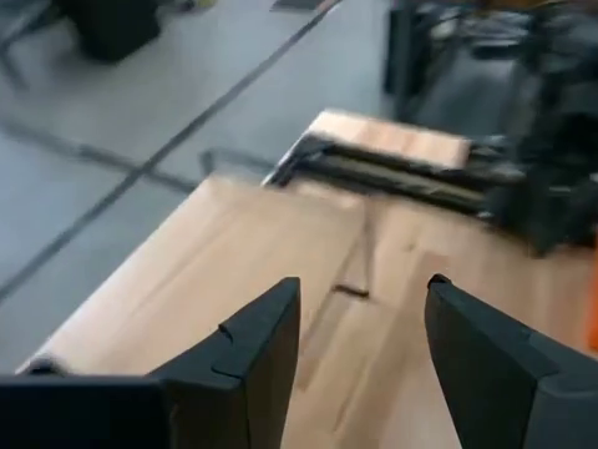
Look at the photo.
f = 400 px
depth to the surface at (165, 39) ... 311cm
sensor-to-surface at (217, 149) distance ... 207cm
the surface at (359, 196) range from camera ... 64cm
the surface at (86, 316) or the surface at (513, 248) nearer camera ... the surface at (86, 316)
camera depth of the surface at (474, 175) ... 61cm
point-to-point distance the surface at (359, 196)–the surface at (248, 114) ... 177cm
